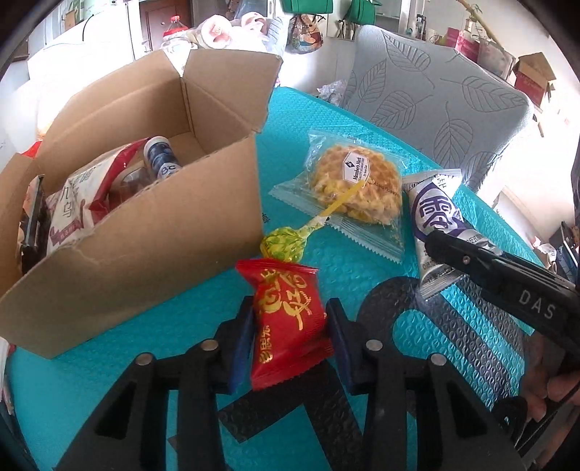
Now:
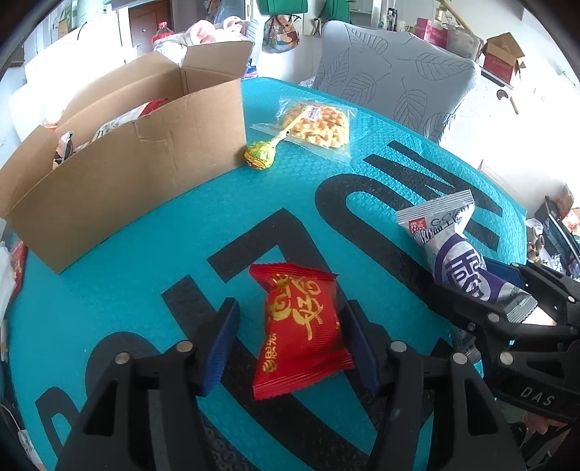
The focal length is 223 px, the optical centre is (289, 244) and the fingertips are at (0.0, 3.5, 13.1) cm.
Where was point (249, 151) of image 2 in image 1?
[270, 246]
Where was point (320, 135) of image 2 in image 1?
[368, 210]
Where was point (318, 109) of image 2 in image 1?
[365, 161]
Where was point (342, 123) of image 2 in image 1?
[395, 186]
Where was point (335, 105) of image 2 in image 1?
[379, 147]
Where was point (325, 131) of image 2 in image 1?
[375, 203]
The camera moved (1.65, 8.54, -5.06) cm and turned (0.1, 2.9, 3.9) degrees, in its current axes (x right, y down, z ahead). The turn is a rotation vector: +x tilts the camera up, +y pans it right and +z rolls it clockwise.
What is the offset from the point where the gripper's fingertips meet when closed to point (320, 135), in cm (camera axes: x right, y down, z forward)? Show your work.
In image 1: (368, 210)
Lens distortion: too large to triangulate
Depth ≈ 21.5 cm
Right of the camera ≈ 3.4 cm
Down from the camera ≈ -11.6 cm
Offset = (right, down, depth) - fingertips = (3.4, -11.6, 21.5) - (0.0, 3.5, 13.1) = (3.4, -15.1, 8.4) cm
Would closing now pinch that exact spot? no
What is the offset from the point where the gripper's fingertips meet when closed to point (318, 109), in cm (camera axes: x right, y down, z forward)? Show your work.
In image 1: (365, 161)
Lens distortion: too large to triangulate
Depth ≈ 22.5 cm
Right of the camera ≈ 3.5 cm
Down from the camera ≈ -15.9 cm
Offset = (right, down, depth) - fingertips = (3.5, -15.9, 22.5) - (0.0, 3.5, 13.1) = (3.5, -19.4, 9.4) cm
Would closing now pinch that exact spot? no
